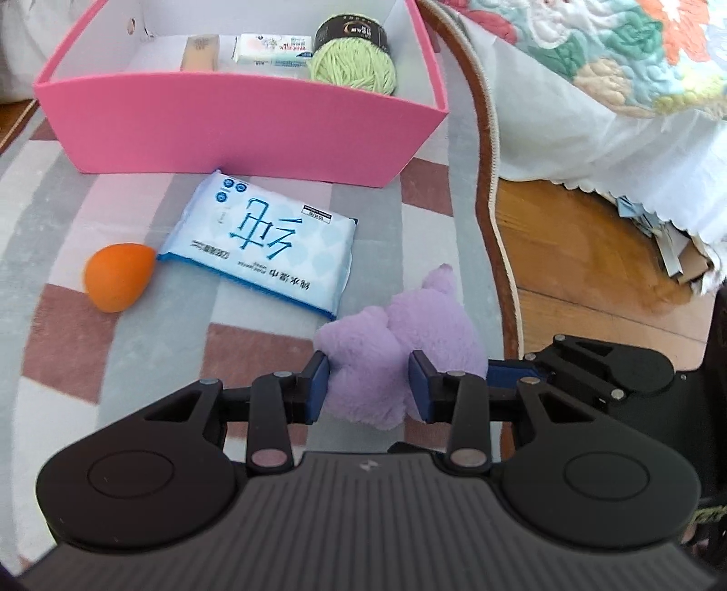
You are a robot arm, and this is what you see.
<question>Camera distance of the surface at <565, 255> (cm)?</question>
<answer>~37.3cm</answer>
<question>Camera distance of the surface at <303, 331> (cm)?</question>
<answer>~21.4cm</answer>
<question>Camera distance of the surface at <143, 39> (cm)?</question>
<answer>~23.6cm</answer>
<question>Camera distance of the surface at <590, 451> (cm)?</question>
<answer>~5.4cm</answer>
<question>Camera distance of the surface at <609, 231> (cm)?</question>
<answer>~45.8cm</answer>
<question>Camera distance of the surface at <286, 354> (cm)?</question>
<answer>~20.3cm</answer>
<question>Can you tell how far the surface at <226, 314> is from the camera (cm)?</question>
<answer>~20.0cm</answer>
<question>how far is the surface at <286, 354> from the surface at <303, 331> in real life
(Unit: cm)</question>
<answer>~1.9cm</answer>
